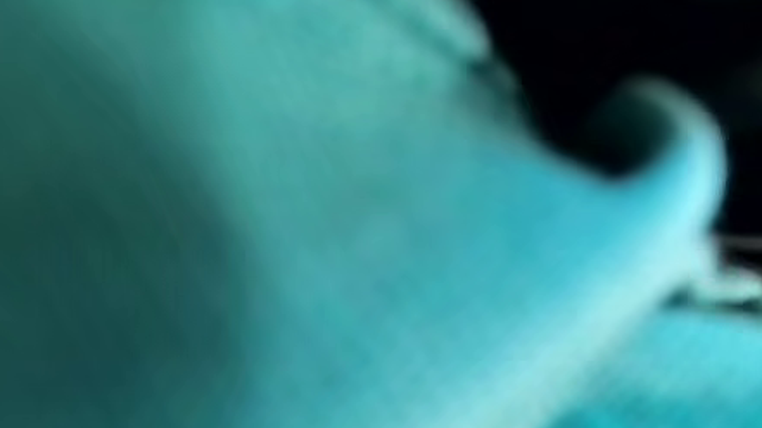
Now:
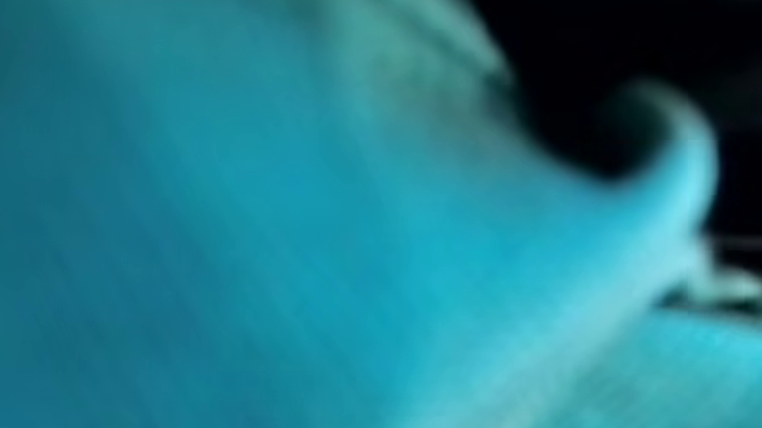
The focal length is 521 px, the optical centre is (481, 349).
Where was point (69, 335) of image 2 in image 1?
out of view
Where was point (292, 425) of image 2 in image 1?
out of view
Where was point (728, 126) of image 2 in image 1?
on the gripper
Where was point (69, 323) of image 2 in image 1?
out of view
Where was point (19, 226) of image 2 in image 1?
out of view
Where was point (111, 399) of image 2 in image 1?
out of view
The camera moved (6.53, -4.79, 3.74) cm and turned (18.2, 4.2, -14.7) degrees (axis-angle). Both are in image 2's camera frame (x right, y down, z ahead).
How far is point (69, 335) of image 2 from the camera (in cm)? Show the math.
Same point in image 1: out of view, so can't triangulate
Depth by eye ≈ 4.1 cm
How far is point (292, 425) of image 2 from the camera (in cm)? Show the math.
Same point in image 1: out of view, so can't triangulate
Depth by eye ≈ 4.3 cm
